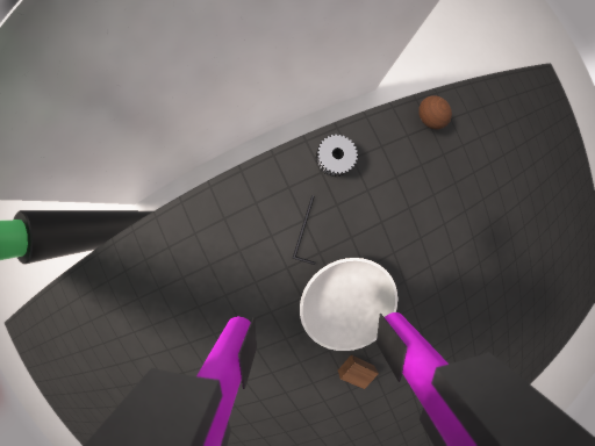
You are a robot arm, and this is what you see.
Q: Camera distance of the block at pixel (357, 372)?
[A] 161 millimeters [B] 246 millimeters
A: [B] 246 millimeters
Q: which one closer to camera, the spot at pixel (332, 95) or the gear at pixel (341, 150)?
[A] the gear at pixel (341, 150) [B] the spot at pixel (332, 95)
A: [A] the gear at pixel (341, 150)
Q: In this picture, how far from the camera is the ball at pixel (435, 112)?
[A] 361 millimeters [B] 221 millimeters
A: [B] 221 millimeters
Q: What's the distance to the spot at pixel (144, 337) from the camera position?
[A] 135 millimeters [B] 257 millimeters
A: [B] 257 millimeters
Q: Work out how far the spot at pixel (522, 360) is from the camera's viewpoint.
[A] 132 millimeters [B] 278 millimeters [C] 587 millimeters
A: [B] 278 millimeters
